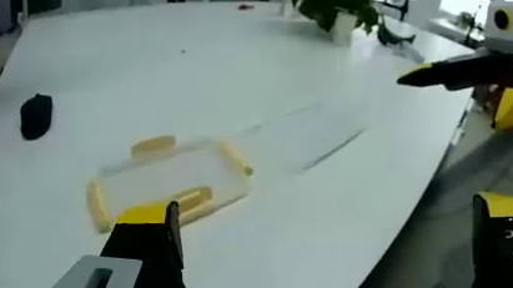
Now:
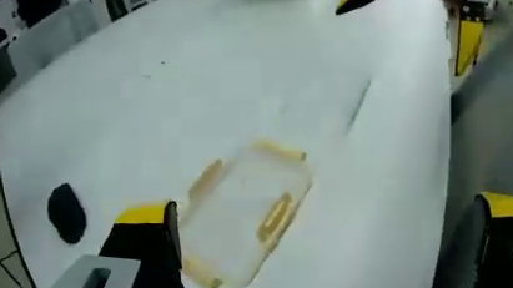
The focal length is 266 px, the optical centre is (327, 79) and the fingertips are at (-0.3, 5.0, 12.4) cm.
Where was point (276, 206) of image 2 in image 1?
[189, 192]
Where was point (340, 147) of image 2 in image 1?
[289, 180]
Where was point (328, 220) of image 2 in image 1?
[238, 232]
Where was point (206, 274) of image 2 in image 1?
[101, 215]
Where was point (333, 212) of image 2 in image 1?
[247, 228]
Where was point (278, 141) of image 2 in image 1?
[234, 149]
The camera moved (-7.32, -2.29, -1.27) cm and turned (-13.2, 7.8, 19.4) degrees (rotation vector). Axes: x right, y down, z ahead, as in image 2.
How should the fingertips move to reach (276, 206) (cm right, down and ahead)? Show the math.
Same point in image 1: (189, 192)
Lens distortion: too large to triangulate
Estimated depth ≈ 23.3 cm
Right of the camera ≈ -4.9 cm
Down from the camera ≈ 12.3 cm
From the fingertips = (right, down, depth) - fingertips = (-4.9, 12.3, 23.3) - (-0.3, 5.0, 12.4) = (-4.6, 7.3, 10.9) cm
Between the fingers? no
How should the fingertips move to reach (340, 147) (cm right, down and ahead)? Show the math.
Same point in image 1: (289, 180)
Lens distortion: small
Corrected for the turn = (289, 180) rotated by (13.2, -7.8, -19.4) degrees = (280, 129)
Shift in x = 280 - 340 = -60 px
Pixels from centre = 280 - 327 = -47 px
Depth = (focal length · move right - pixels from centre · move ahead) / shift = (266 · (-7.32) - (-47) · (-1.27)) / (-60) = (-1947.12 - 59.69) / (-60) = -2006.81 / (-60) = 33.4 cm
Right of the camera ≈ 1.6 cm
Down from the camera ≈ 8.8 cm
From the fingertips = (right, down, depth) - fingertips = (1.6, 8.8, 33.4) - (-0.3, 5.0, 12.4) = (1.9, 3.8, 21.0) cm
Between the fingers? no
